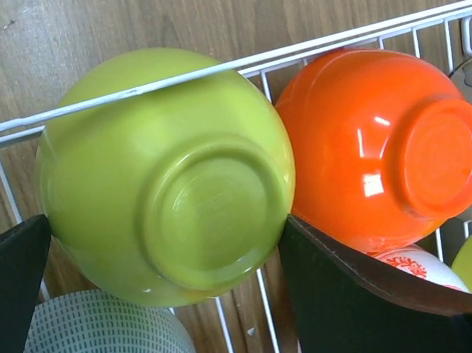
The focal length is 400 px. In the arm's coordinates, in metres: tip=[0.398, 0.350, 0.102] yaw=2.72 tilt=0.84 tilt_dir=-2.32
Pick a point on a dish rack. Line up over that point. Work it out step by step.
Dish rack: at (463, 35)
Going straight down, the gripper lands at: (162, 224)
Offset right in the picture: about 0.271 m
Offset up in the picture: about 0.109 m
Picture right, in the arm's axes = (cos(yaw), sin(yaw)) = (cos(2.72), sin(2.72)) = (-0.912, 0.409)
Picture up, in the arm's axes = (-sin(yaw), cos(yaw)) = (-0.409, -0.912)
Move = offset right * picture right + offset up * picture up = 0.271 * (-0.912, 0.409) + 0.109 * (-0.409, -0.912) = (-0.292, 0.011) m
New position = tip + move = (0.398, 0.350) + (-0.292, 0.011) = (0.106, 0.361) m
Distance to move = sqrt((-0.292)^2 + 0.011^2) = 0.292 m
Lined up before moving (within 0.02 m)? 0.292 >= 0.02, so no
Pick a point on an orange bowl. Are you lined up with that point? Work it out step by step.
Orange bowl: at (392, 149)
Going straight down, the gripper lands at: (162, 224)
Offset right in the picture: about 0.099 m
Offset up in the picture: about 0.027 m
Picture right, in the arm's axes = (cos(yaw), sin(yaw)) = (cos(2.72), sin(2.72)) = (-0.912, 0.409)
Picture up, in the arm's axes = (-sin(yaw), cos(yaw)) = (-0.409, -0.912)
Move = offset right * picture right + offset up * picture up = 0.099 * (-0.912, 0.409) + 0.027 * (-0.409, -0.912) = (-0.101, 0.016) m
New position = tip + move = (0.398, 0.350) + (-0.101, 0.016) = (0.297, 0.366) m
Distance to move = sqrt((-0.101)^2 + 0.016^2) = 0.102 m
Lined up (within 0.02 m)? 0.102 >= 0.02, so no
